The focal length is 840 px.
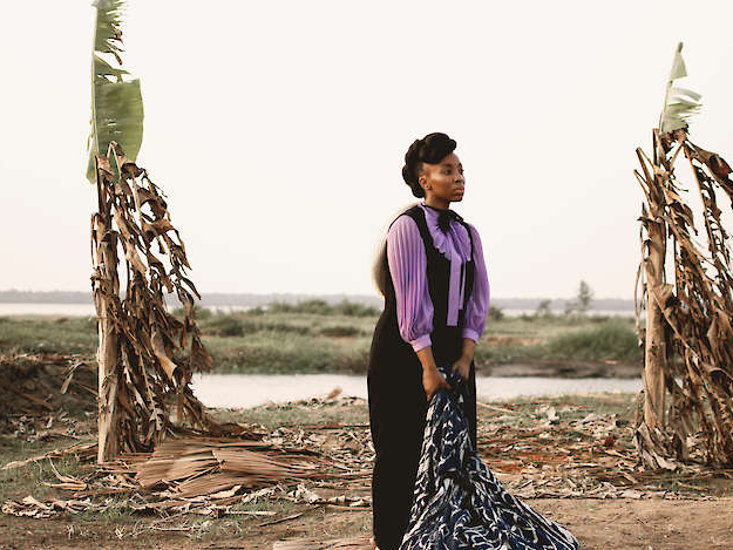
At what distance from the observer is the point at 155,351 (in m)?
6.12

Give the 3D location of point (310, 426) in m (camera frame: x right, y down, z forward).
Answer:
(-0.54, 1.45, 8.00)

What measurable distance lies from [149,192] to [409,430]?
11.6 ft

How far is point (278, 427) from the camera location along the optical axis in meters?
7.91

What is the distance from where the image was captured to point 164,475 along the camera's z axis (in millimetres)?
5484

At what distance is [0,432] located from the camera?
7.41 meters

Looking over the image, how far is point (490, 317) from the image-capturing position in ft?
105

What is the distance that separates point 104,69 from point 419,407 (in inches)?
175

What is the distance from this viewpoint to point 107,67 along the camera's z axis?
655cm

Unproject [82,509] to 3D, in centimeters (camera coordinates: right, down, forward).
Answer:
(-167, 138, 493)

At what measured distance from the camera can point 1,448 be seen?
22.6 ft

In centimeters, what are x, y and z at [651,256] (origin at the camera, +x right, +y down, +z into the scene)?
(206, -14, 601)

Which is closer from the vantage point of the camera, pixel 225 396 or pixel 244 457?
pixel 244 457

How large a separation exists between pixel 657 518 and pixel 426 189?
2.20 meters

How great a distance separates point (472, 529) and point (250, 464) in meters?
2.80

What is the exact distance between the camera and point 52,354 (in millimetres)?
9552

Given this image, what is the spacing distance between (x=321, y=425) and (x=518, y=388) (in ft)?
21.8

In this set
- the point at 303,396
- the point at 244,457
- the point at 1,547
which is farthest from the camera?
the point at 303,396

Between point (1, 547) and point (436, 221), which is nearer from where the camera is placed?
point (436, 221)

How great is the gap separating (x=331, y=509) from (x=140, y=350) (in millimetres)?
1970

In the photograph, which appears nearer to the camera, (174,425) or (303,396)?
(174,425)

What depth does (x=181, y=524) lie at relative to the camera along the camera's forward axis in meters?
4.63

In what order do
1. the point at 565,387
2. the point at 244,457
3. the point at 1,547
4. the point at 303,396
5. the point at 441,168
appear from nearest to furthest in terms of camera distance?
the point at 441,168 < the point at 1,547 < the point at 244,457 < the point at 303,396 < the point at 565,387
